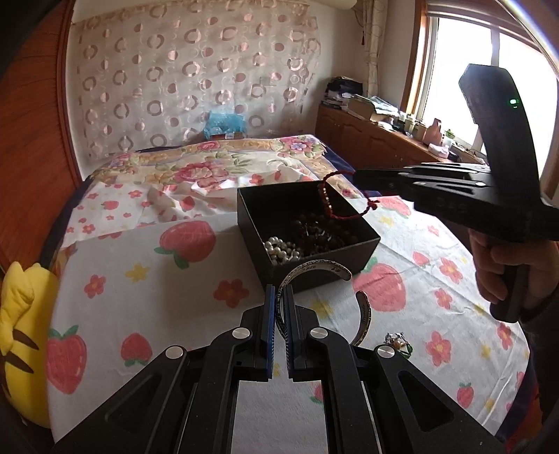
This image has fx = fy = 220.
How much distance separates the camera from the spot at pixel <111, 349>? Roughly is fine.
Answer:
About 14 centimeters from the camera.
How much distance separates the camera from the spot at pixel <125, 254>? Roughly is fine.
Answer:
About 22 centimeters from the camera.
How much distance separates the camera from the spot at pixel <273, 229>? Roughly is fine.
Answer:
About 29 centimeters from the camera.
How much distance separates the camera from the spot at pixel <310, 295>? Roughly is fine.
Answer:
About 22 centimeters from the camera.
